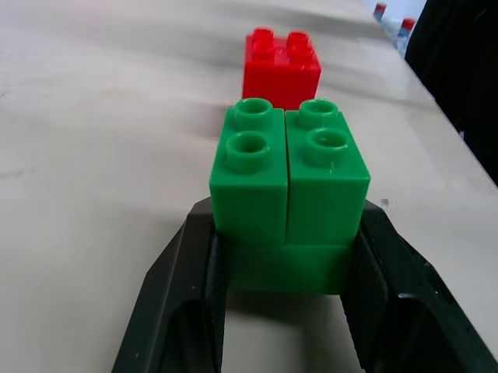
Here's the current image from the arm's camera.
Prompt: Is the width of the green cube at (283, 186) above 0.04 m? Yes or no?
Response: no

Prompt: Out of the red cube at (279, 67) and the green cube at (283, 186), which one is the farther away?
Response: red cube

